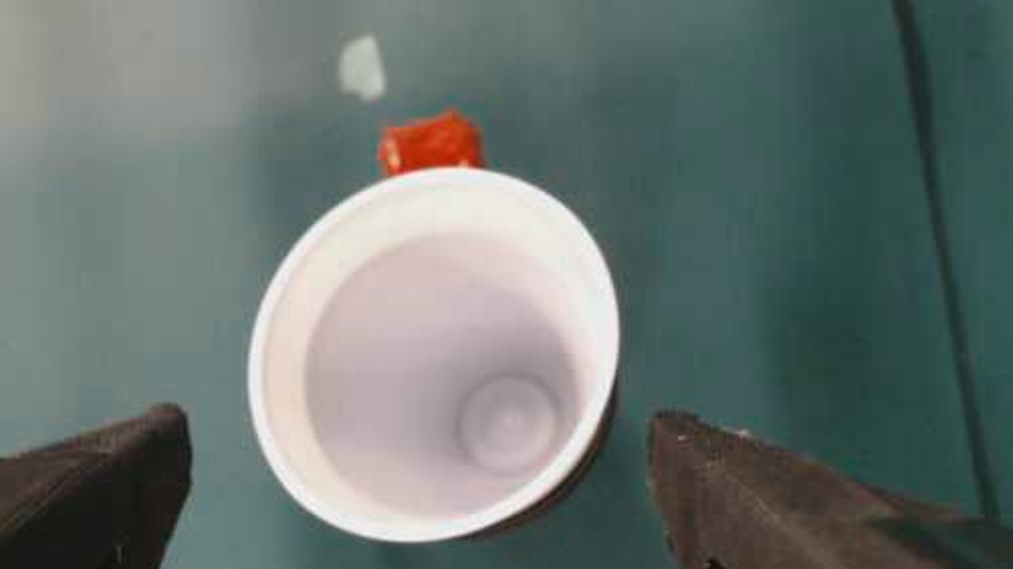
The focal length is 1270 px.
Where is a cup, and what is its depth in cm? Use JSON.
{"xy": [432, 360], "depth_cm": 31.0}
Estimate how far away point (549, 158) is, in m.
0.343
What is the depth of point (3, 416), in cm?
34.0
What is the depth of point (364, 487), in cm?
27.5
